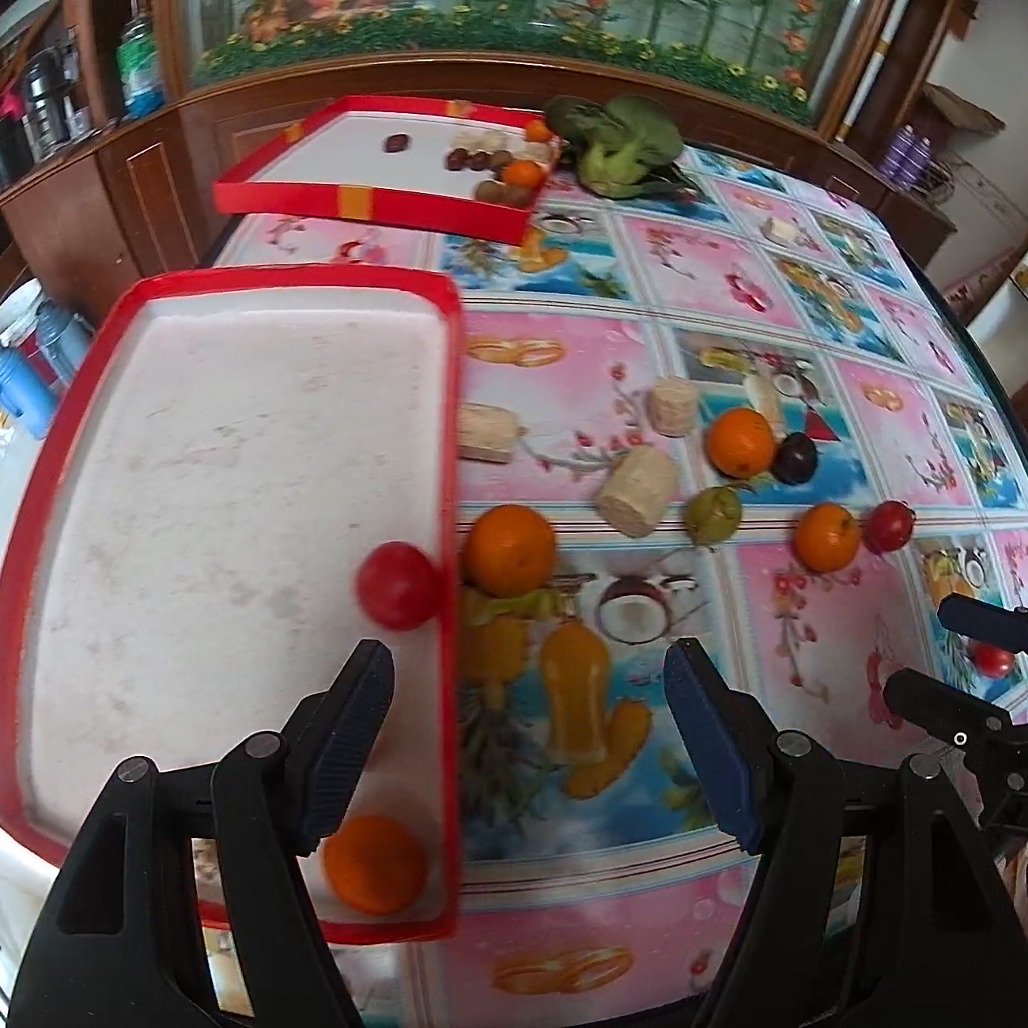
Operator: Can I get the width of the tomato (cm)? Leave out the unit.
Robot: 3.1
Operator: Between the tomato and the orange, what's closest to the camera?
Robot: orange
